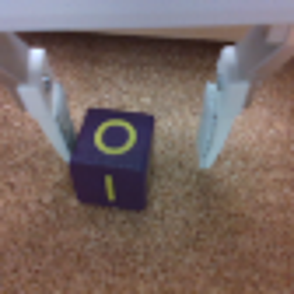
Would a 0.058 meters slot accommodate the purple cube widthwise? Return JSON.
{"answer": true}

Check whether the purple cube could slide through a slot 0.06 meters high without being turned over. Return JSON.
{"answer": true}

